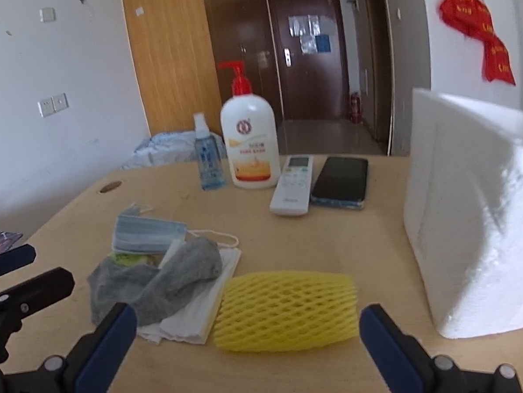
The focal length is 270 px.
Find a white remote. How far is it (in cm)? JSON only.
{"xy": [291, 196], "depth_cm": 35.1}
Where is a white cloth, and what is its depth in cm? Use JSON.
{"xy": [192, 324], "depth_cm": 21.5}
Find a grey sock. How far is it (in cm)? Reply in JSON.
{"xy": [155, 293], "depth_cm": 22.8}
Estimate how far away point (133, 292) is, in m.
0.237
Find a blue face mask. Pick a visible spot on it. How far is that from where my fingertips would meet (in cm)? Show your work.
Where the fingertips would meet: pixel (249, 302), depth: about 12.9 cm
Blue face mask: pixel (136, 235), depth: about 29.0 cm
Ahead = object depth - fingertip depth = 29.0 - 12.9 = 16.1 cm
Right of the fingertips: about -12.9 cm
Down from the fingertips: about -2.8 cm
Total distance = sqrt(ahead^2 + right^2 + down^2) = sqrt(16.1^2 + (-12.9)^2 + (-2.8)^2) = 20.8 cm
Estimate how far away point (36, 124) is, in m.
0.897
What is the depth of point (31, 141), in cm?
88.8
